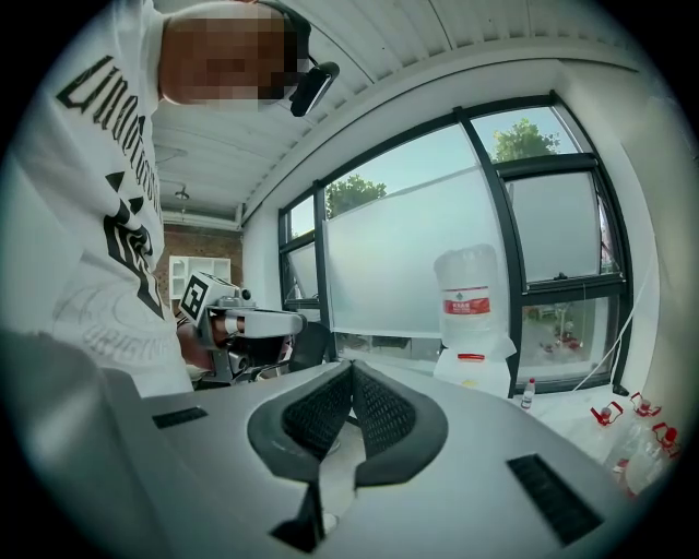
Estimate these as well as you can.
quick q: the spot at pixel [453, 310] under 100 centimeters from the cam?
Yes
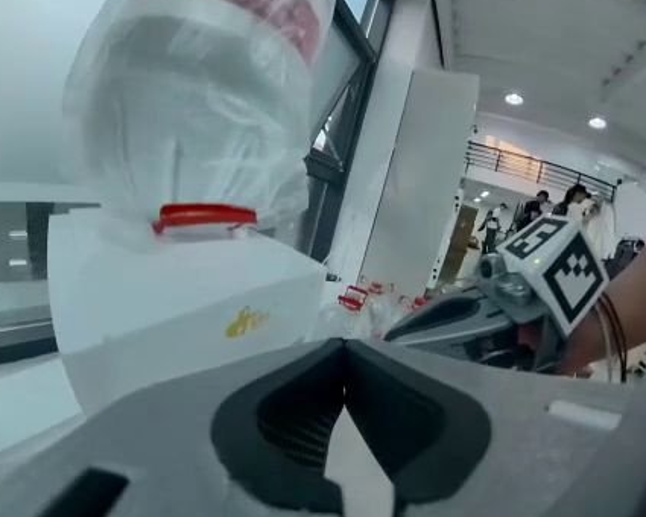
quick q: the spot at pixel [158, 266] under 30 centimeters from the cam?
Yes
